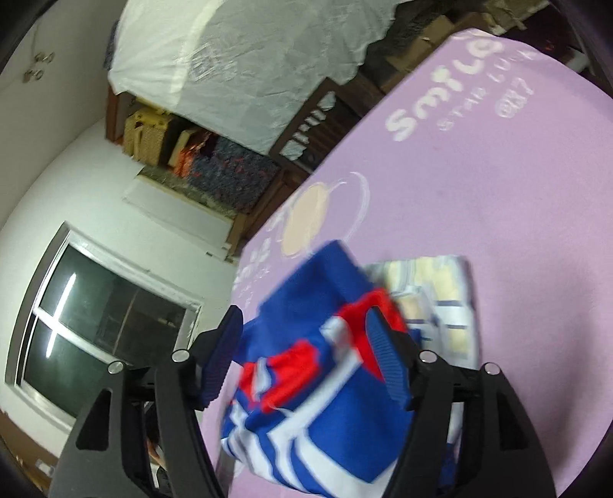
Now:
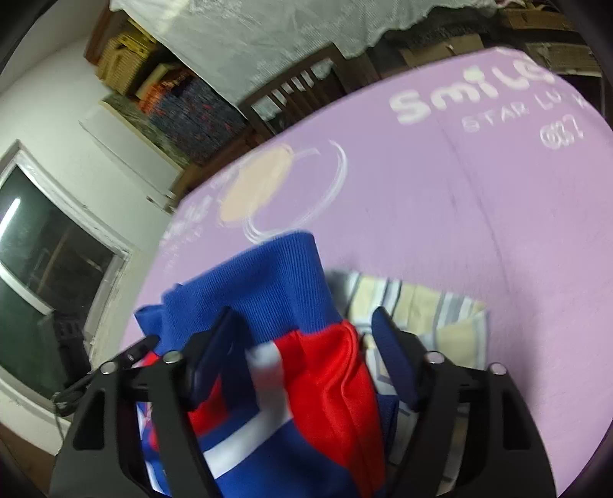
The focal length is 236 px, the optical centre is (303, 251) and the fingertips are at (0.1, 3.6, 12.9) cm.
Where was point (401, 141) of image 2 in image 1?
[400, 157]
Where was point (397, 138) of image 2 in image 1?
[397, 155]
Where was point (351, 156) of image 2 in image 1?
[369, 179]
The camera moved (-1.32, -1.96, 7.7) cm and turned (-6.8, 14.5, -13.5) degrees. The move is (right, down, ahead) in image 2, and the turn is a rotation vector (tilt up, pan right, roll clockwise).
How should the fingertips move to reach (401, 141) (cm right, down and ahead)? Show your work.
Match in image 1: (400, 157)
Lens distortion: too large to triangulate
Depth by eye ≈ 20.1 cm
Right of the camera ≈ 9.7 cm
Down from the camera ≈ -10.8 cm
Offset = (right, down, depth) - fingertips = (9.7, -10.8, 20.1) - (0.1, 3.6, 12.9) = (9.6, -14.4, 7.2) cm
Between the fingers? no
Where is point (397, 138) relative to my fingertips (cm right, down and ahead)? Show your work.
Match in image 1: (397, 155)
Lens distortion: too large to triangulate
Depth by eye ≈ 20.7 cm
Right of the camera ≈ 9.5 cm
Down from the camera ≈ -11.4 cm
Offset = (right, down, depth) - fingertips = (9.5, -11.4, 20.7) - (0.1, 3.6, 12.9) = (9.4, -15.0, 7.8) cm
Between the fingers? no
